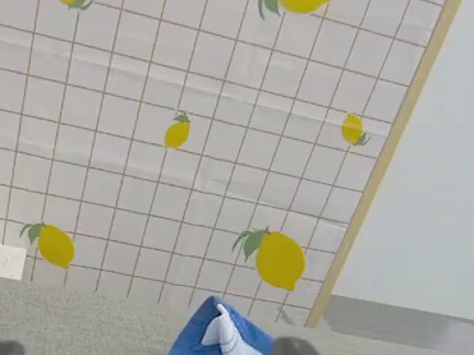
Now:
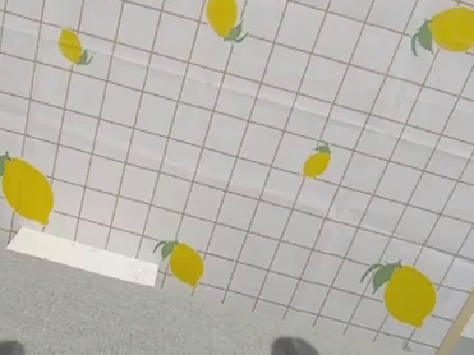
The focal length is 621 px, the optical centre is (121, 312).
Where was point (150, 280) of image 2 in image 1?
[19, 265]
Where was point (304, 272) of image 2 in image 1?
[176, 245]
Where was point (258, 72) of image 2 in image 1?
[108, 40]
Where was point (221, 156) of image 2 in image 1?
[79, 131]
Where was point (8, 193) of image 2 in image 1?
out of view
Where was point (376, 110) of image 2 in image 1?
[230, 76]
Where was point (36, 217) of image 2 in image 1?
out of view
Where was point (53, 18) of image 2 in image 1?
out of view
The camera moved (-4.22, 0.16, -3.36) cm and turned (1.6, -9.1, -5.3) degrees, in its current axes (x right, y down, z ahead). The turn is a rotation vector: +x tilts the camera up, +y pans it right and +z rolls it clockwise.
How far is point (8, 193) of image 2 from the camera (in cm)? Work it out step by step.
Match in image 1: out of view, so can't triangulate
Estimated depth ≈ 93.0 cm
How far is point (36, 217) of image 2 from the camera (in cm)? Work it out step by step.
Match in image 1: out of view, so can't triangulate
Estimated depth ≈ 94.3 cm
